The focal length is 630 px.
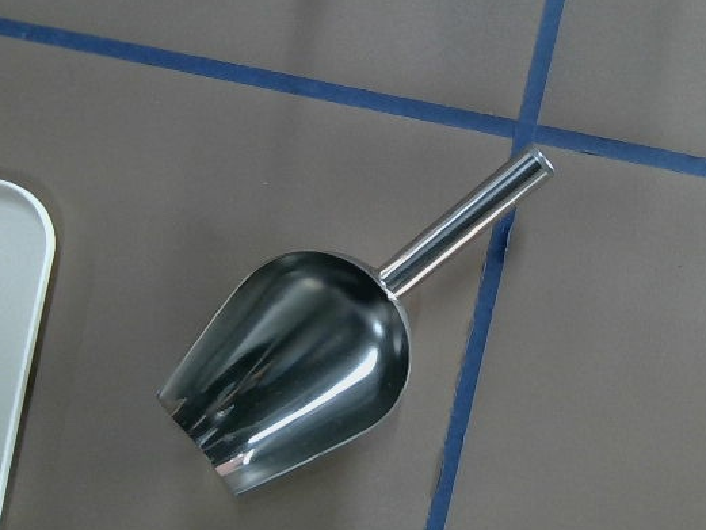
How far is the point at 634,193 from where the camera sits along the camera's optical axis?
0.329m

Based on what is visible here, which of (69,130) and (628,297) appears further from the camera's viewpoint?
(69,130)

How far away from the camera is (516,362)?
338 mm

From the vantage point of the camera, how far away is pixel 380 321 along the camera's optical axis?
0.310 meters

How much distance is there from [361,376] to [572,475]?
0.131 m

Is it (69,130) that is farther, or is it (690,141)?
(69,130)

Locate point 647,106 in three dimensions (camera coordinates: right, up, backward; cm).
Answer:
(15.6, 8.4, -32.8)

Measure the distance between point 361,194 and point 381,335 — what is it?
0.270 feet

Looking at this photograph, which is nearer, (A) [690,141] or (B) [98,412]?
(A) [690,141]

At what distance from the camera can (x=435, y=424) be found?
34.4cm

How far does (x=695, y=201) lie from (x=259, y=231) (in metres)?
0.236

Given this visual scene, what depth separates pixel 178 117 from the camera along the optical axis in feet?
1.174

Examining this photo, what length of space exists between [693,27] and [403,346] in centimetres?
22.7

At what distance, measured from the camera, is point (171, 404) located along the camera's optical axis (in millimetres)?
336

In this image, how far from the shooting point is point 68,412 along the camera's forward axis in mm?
368

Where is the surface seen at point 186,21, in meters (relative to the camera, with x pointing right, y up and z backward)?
(-0.093, 0.136, -0.357)

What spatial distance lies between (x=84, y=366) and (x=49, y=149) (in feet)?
0.413

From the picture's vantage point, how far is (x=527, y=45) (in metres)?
0.335

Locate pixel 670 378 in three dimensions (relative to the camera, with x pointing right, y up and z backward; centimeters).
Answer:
(17.0, -6.1, -32.9)

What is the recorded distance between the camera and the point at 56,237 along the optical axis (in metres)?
0.367

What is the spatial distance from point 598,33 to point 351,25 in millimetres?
132
